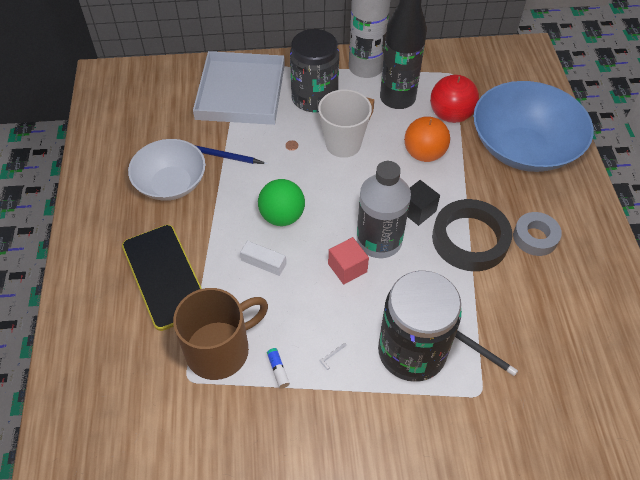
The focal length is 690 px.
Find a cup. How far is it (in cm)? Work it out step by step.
Position in the image: (344, 114)
Opposite edges: (331, 153), (350, 90)
Span in the image = sqrt((350 - 331)^2 + (153 - 90)^2) = 66 px
Actual span: about 9.9 cm
Depth = focal length * actual span / span in the image = 690 * 9.9 / 66 = 103.5 cm
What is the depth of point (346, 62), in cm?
119.3
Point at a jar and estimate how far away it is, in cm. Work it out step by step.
Position in the image: (419, 325)
Opposite edges: (383, 314), (454, 337)
Span in the image = sqrt((454 - 383)^2 + (337 - 314)^2) = 75 px
Actual span: about 8.3 cm
Depth = focal length * actual span / span in the image = 690 * 8.3 / 75 = 76.4 cm
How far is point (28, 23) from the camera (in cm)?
192.2
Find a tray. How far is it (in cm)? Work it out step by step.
Position in the image: (240, 88)
Opposite edges: (199, 85), (280, 90)
Span in the image = sqrt((280 - 199)^2 + (90 - 85)^2) = 81 px
Actual span: about 13.4 cm
Depth = focal length * actual span / span in the image = 690 * 13.4 / 81 = 114.1 cm
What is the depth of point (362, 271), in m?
0.939
